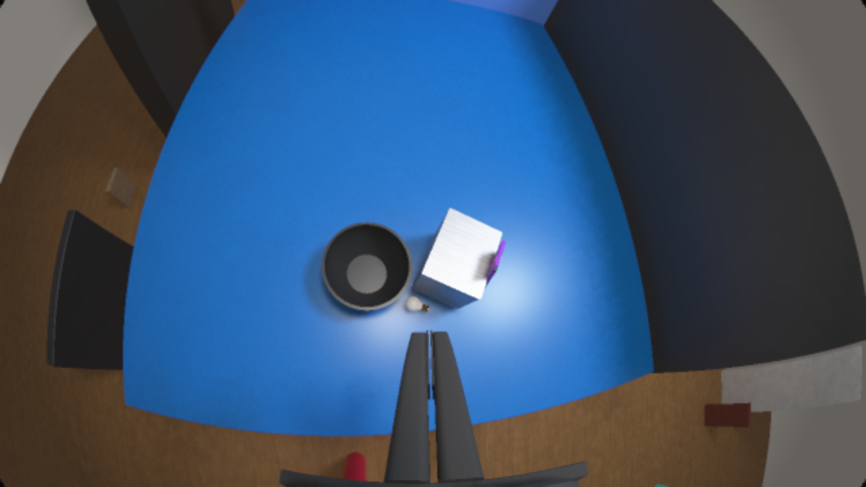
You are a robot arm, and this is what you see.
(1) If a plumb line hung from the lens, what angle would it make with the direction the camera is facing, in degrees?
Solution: 23
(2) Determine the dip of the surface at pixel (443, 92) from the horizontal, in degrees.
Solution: 0
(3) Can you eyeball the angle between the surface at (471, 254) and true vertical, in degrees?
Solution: 90
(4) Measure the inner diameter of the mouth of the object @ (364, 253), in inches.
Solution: 5.0
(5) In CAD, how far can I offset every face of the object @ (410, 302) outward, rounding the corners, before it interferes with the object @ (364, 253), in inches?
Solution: 0.9
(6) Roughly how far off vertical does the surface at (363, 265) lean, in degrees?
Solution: 90
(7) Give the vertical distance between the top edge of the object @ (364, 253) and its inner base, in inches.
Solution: 2.3
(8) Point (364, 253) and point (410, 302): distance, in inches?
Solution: 4.5
